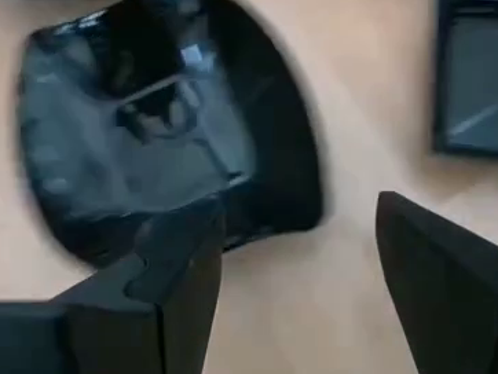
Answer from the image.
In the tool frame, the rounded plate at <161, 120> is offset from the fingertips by 0.037 meters left, 0.014 meters up and 0.028 meters forward.
